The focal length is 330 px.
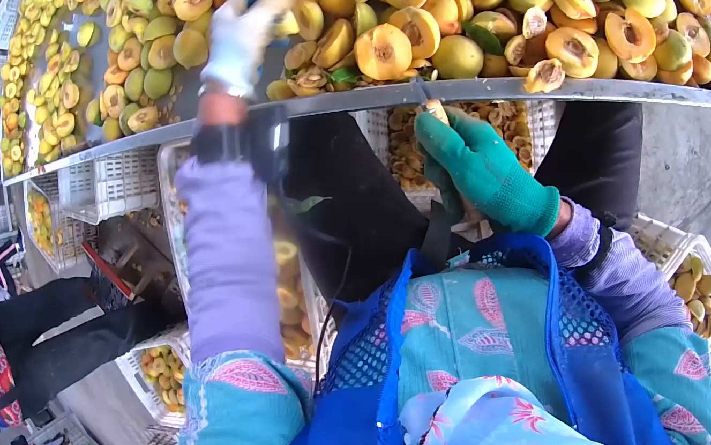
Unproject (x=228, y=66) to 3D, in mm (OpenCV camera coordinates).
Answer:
(-118, -139, 259)

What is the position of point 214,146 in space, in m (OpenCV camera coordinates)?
(-0.128, -0.066, 0.272)

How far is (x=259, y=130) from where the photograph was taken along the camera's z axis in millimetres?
277

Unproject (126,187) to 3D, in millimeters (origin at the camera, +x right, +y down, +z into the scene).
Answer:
(-726, -93, 851)

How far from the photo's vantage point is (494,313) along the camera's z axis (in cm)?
23.6

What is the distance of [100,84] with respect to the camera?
0.499 meters

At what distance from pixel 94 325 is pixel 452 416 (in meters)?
1.213

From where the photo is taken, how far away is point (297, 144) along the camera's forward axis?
386 millimetres

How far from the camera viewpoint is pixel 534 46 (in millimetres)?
273

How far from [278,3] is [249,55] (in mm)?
60

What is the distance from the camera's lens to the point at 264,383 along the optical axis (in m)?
0.218

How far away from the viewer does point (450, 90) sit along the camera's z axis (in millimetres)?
293

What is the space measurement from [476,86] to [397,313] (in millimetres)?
223

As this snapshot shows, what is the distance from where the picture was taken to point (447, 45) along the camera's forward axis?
0.961 ft

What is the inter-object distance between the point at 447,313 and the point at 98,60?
820 mm

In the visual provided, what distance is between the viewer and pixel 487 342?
0.710 feet

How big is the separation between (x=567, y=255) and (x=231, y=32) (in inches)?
13.86
